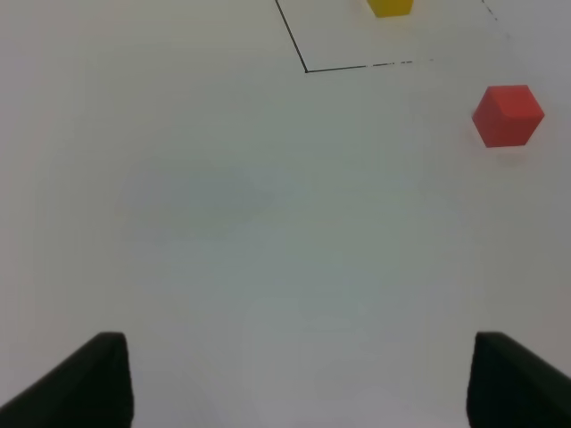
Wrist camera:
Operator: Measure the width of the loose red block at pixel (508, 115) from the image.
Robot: about 6.3 cm
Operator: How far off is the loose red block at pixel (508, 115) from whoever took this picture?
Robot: about 45.1 cm
